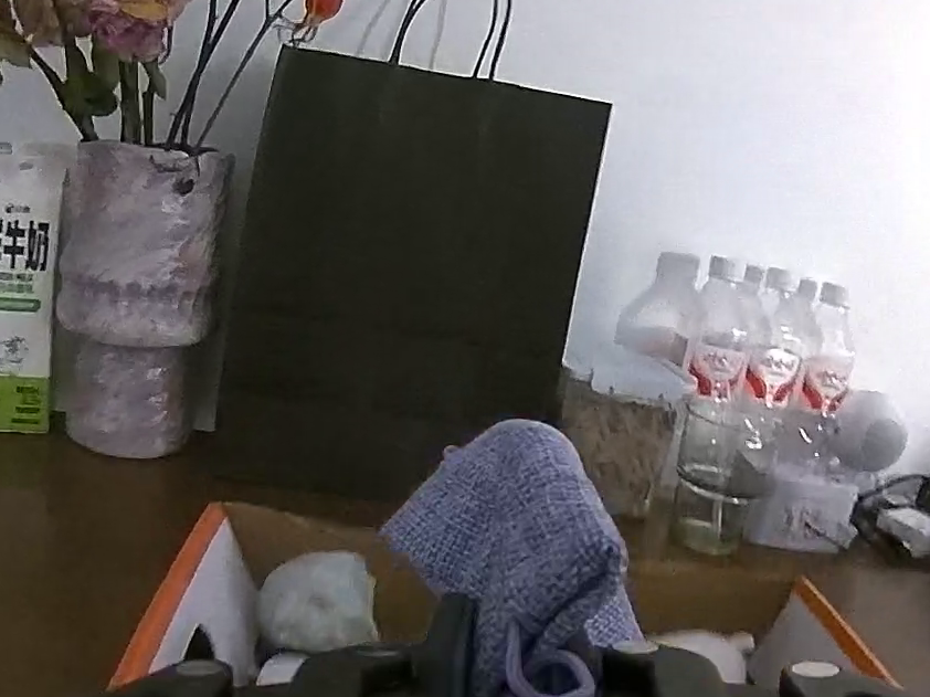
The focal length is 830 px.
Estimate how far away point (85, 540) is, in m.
0.48
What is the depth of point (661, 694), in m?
0.09
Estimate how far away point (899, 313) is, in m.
0.80
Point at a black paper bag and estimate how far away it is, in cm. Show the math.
Pixel: (411, 277)
Edges: (365, 500), (439, 73)
Apparent size = sqrt((439 - 365)^2 + (500 - 73)^2) = 433 px
Actual size: about 33.3 cm
Depth = focal length * actual size / apparent size = 830 * 33.3 / 433 = 63.8 cm
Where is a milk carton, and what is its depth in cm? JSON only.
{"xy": [13, 299], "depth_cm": 56.8}
